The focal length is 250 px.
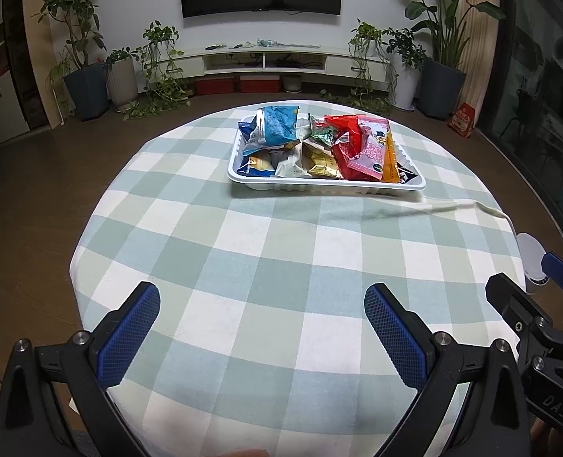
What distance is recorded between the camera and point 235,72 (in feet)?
5.541

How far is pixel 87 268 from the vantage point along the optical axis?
0.225 meters

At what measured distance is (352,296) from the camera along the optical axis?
0.226m

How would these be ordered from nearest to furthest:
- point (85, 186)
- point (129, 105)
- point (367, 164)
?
point (367, 164) < point (85, 186) < point (129, 105)

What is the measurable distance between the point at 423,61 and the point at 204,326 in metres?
2.370

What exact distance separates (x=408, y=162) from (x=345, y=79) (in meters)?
1.973

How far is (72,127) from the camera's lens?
64.30 inches

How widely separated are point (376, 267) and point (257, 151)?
0.209m

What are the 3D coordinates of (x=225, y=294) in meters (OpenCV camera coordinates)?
(-0.051, 0.062, 0.224)

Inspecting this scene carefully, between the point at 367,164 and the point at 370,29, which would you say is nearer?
the point at 367,164

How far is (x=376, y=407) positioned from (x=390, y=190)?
265 mm

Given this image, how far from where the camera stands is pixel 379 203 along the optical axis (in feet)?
0.998

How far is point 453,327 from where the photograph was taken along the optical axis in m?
0.198

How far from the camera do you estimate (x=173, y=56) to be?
1469 mm

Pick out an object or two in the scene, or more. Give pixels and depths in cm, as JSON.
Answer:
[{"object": "white plastic tray", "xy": [325, 188], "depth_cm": 31.1}, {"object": "blue bag", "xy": [276, 128], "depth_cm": 29.7}, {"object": "round checked table", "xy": [270, 278], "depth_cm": 23.8}]

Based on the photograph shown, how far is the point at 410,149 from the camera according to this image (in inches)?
16.75

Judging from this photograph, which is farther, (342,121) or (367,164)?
(342,121)

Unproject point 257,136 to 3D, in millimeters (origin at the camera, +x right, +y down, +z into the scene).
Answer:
(-29, -119, 305)
